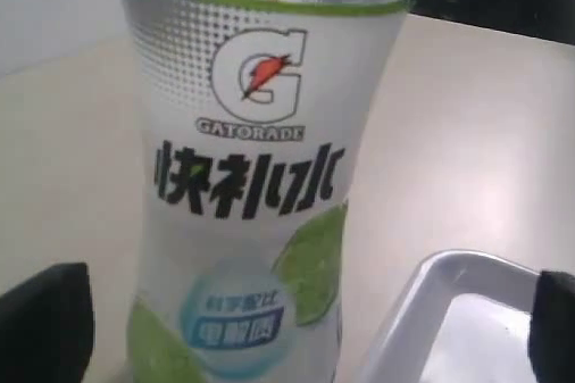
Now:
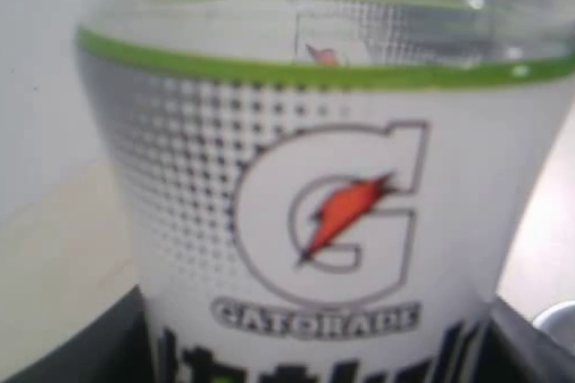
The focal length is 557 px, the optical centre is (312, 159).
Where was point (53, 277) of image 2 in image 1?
[102, 108]
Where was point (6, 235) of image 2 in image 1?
[61, 61]
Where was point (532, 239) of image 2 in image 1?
[504, 202]
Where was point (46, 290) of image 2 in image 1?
[95, 116]
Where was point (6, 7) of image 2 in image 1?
out of view
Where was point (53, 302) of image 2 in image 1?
[101, 128]
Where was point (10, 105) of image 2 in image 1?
out of view
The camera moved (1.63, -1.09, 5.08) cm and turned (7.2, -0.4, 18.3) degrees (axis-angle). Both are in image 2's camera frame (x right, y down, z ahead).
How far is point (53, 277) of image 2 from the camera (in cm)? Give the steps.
Same point in image 1: (102, 108)
Lens distortion: small
With the camera's turn undone = (102, 108) rotated by (-7.2, 0.4, -18.3) degrees = (111, 245)
Disparity in x = 111 - 53 = 58 px
Pixels from centre = 111 - 312 = -201 px
Depth = (focal length * move right - pixels from centre * move ahead) / disparity = (557 * 1.63 - (-201) * 5.08) / 58 = (907.91 - (-1021.08)) / 58 = 1928.99 / 58 = 33.3 cm
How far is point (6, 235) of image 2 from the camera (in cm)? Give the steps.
Same point in image 1: (61, 61)
Lens distortion: small
With the camera's turn undone = (61, 61) rotated by (-7.2, 0.4, -18.3) degrees = (60, 213)
Disparity in x = 60 - 6 = 54 px
Pixels from centre = 60 - 312 = -252 px
Depth = (focal length * move right - pixels from centre * move ahead) / disparity = (557 * 1.63 - (-252) * 5.08) / 54 = (907.91 - (-1280.16)) / 54 = 2188.07 / 54 = 40.5 cm
